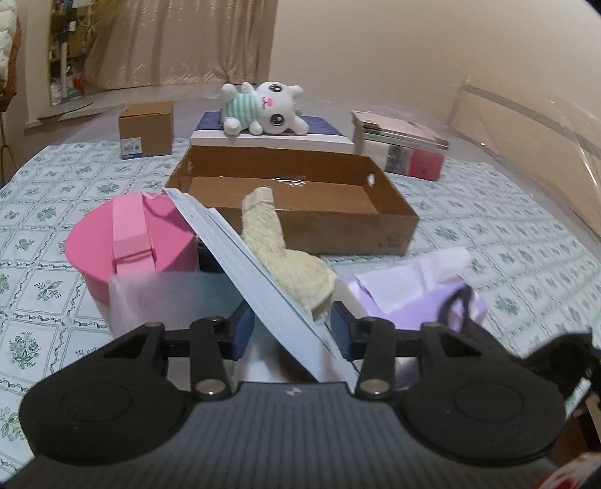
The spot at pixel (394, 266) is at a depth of 250mm.
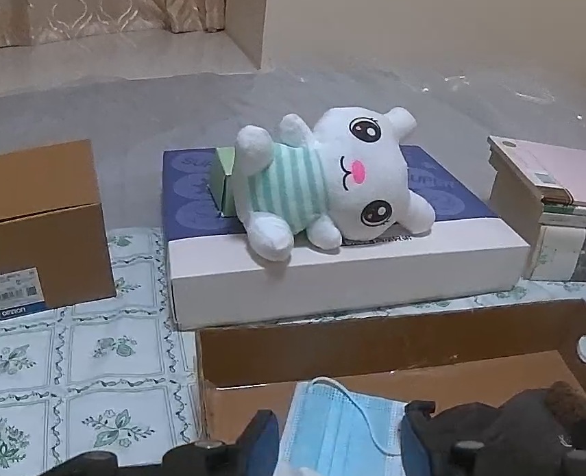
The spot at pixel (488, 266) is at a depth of 487mm.
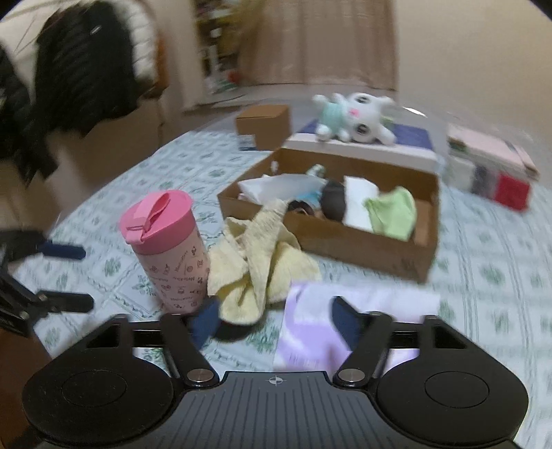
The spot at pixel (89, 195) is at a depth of 1286mm.
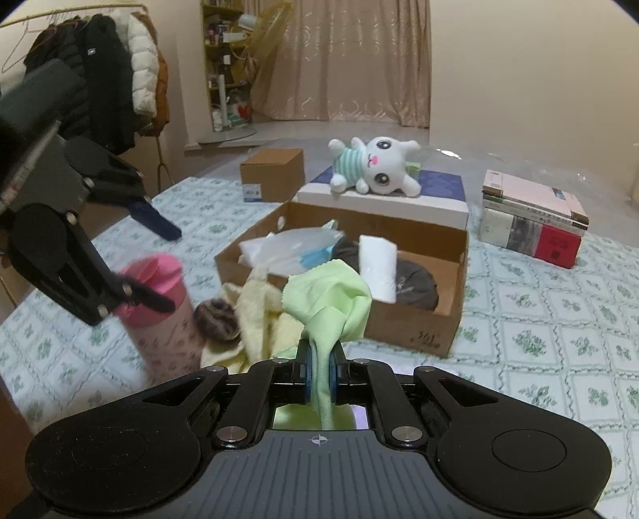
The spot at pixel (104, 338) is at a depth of 363mm.
